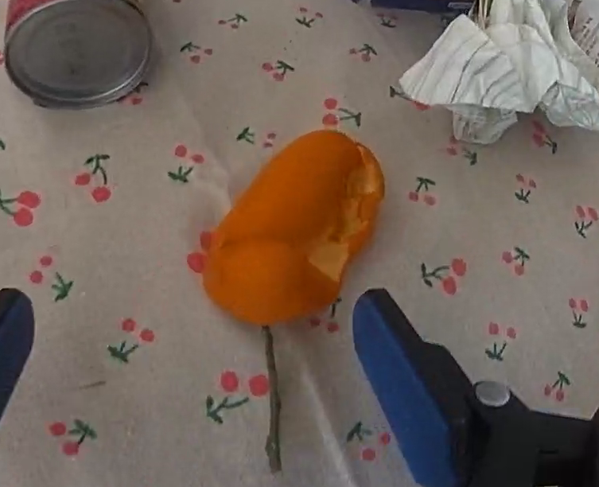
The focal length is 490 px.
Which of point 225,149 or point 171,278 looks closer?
point 171,278

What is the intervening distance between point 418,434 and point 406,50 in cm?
16.5

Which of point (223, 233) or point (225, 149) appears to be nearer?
point (223, 233)

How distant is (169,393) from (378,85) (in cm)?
13.6

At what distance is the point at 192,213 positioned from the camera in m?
0.15

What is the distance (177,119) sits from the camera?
0.16m

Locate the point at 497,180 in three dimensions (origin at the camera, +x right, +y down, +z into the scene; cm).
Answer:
(7.7, -2.1, 17.7)

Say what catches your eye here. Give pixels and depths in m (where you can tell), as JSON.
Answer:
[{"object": "thin twig", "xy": [273, 405], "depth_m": 0.128}, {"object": "orange peel", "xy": [293, 234]}, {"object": "red can", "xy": [78, 3], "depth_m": 0.121}]

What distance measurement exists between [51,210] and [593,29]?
0.24 meters

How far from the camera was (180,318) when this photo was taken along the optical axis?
0.443ft

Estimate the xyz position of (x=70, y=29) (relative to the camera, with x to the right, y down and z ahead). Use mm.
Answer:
(-69, -66, 128)

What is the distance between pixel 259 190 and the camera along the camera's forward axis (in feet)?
0.44

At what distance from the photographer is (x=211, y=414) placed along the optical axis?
126 mm

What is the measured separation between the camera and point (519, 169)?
182 mm

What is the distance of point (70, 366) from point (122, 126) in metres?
0.08

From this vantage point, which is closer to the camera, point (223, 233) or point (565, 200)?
point (223, 233)

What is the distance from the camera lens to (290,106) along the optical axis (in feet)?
0.57

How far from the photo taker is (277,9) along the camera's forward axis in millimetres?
195
